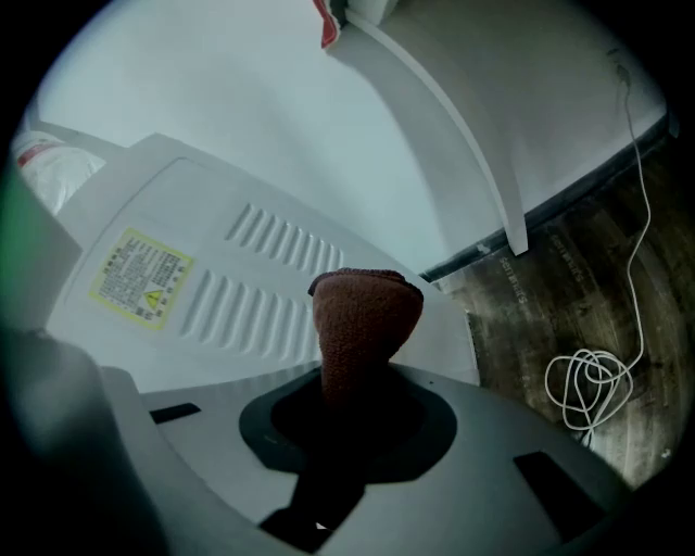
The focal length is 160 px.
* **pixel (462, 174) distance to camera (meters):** 0.30
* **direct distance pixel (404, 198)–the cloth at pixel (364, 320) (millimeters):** 381
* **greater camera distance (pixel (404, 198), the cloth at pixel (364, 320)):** pixel (404, 198)
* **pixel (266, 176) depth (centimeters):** 32
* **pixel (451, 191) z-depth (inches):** 13
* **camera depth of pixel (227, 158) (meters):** 0.27
